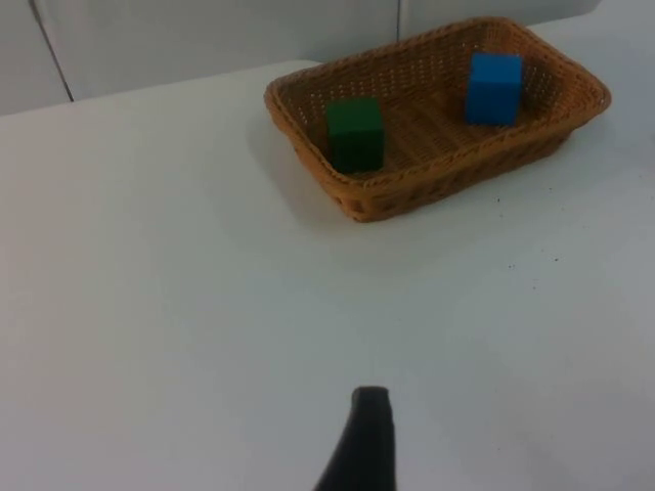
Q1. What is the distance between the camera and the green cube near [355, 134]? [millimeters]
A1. 567 mm.

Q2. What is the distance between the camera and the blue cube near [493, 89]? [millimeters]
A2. 614 mm.

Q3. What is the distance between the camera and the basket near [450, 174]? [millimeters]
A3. 551 mm.

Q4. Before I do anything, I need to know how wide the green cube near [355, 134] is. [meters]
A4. 0.050 m.

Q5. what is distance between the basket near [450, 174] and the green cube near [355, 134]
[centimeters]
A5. 9.3 cm.

